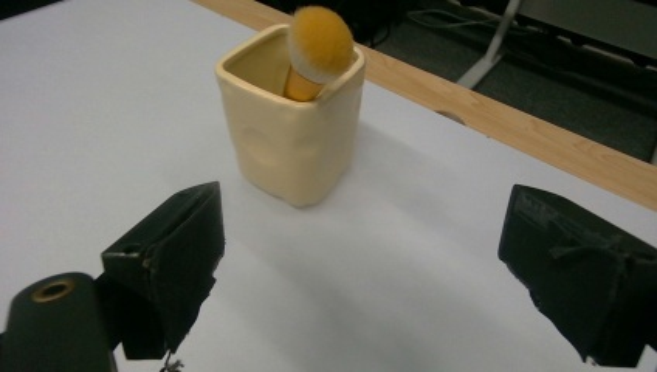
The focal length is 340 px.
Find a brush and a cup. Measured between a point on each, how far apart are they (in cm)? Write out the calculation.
Brush: at (315, 47), depth: about 15.3 cm
Cup: at (290, 126), depth: about 20.5 cm
Gap across the image: about 3.2 cm
Depth gap = 20.5 - 15.3 = 5.2 cm
Straight-line distance = sqrt(gap across the image^2 + depth gap^2) = sqrt(3.2^2 + 5.2^2) = 6.1 cm
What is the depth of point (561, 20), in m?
1.31
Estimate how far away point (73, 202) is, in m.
0.28
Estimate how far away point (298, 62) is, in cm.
16.3
